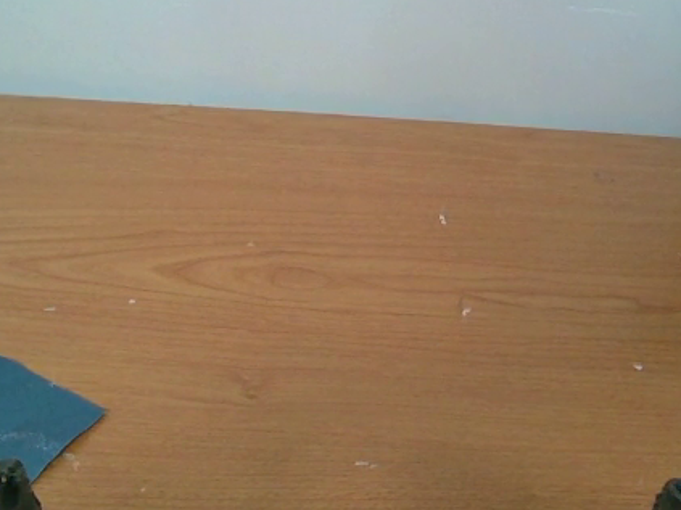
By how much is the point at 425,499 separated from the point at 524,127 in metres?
0.318

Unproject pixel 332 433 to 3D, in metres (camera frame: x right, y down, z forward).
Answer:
(-0.003, 0.066, 0.231)

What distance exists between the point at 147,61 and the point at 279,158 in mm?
136

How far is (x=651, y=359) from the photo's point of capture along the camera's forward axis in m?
0.273

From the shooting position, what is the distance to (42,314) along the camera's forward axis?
0.894 ft

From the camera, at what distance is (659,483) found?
0.222 meters

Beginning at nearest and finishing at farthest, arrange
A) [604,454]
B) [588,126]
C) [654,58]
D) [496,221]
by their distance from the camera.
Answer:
[604,454], [496,221], [654,58], [588,126]

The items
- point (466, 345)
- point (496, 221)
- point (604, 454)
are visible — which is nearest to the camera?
point (604, 454)

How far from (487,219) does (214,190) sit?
15.5 cm

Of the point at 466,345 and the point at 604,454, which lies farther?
the point at 466,345

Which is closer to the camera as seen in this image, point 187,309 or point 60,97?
point 187,309

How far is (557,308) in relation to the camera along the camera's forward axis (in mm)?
297

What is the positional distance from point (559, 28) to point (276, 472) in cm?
35.3

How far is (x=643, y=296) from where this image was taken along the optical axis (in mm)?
308

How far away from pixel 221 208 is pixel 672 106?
1.096ft

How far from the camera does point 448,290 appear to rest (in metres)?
0.303

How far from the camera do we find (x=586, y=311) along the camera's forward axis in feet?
0.975

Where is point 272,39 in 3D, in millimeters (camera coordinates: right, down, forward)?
(-47, -148, 439)

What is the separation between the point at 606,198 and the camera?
1.255 ft

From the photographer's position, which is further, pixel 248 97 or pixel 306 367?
pixel 248 97

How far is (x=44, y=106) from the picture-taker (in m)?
0.440

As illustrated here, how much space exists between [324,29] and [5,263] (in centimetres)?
25.5

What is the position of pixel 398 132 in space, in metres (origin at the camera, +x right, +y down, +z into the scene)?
(0.040, -0.084, 0.439)
